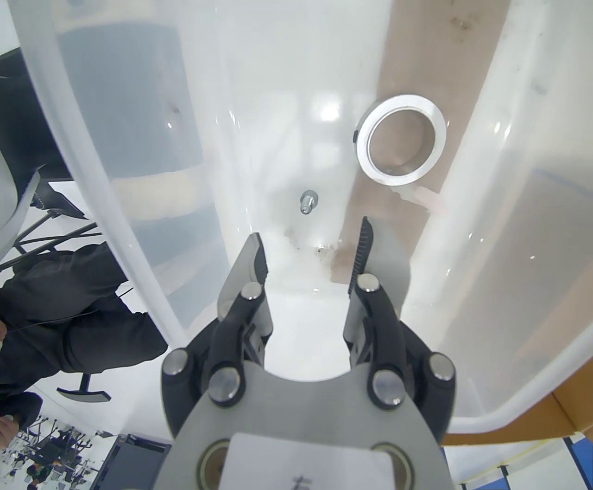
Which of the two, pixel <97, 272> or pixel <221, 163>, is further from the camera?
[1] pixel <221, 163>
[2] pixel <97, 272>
[2] pixel <97, 272>

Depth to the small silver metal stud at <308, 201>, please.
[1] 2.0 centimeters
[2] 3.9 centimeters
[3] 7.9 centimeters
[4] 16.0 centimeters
[4] 16.0 centimeters

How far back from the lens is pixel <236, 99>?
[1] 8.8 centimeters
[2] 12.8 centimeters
[2] 12.8 centimeters

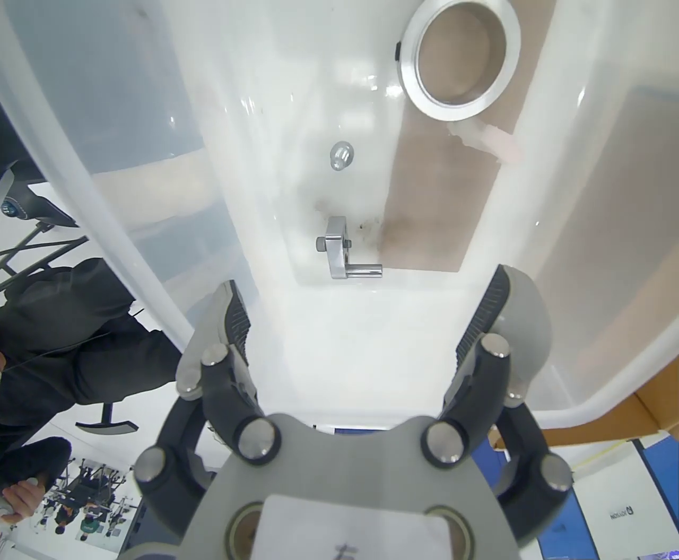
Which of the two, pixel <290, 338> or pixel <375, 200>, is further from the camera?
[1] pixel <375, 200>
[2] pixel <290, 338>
[2] pixel <290, 338>

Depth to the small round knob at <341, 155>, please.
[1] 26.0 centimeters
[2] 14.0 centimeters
[2] 14.0 centimeters

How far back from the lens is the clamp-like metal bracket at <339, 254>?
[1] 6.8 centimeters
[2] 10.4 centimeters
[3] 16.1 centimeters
[3] 16.1 centimeters

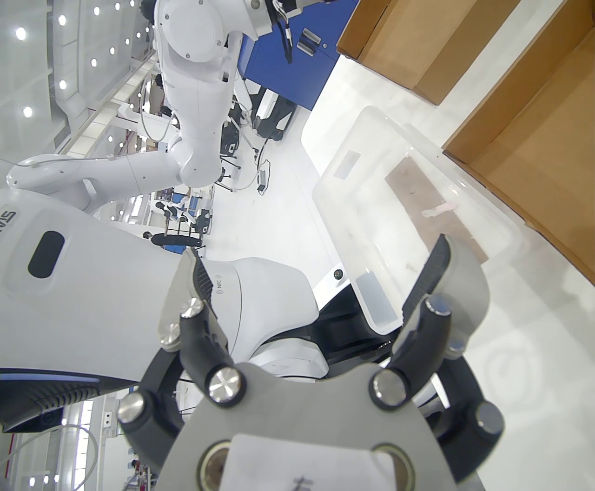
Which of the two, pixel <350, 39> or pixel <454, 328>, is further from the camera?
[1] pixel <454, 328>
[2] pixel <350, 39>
[2] pixel <350, 39>

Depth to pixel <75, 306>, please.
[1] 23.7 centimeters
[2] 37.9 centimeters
[1] 23.7 centimeters

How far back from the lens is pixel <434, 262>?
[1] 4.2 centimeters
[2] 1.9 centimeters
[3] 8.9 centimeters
[3] 8.9 centimeters

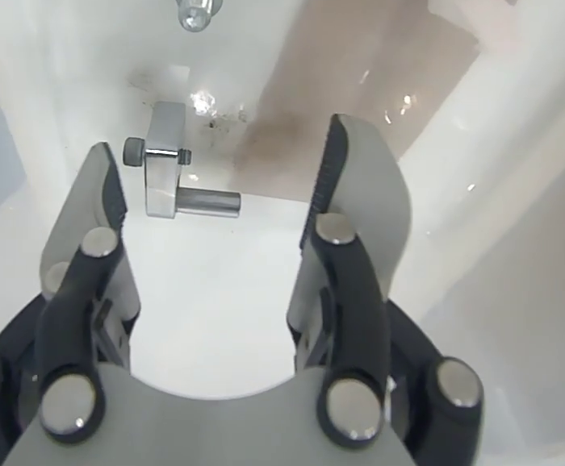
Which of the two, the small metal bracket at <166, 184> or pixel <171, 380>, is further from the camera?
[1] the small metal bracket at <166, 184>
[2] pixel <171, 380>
[2] pixel <171, 380>

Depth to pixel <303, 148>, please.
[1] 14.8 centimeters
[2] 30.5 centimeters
[1] 14.8 centimeters

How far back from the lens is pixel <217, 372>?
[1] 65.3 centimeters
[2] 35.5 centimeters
[2] 35.5 centimeters

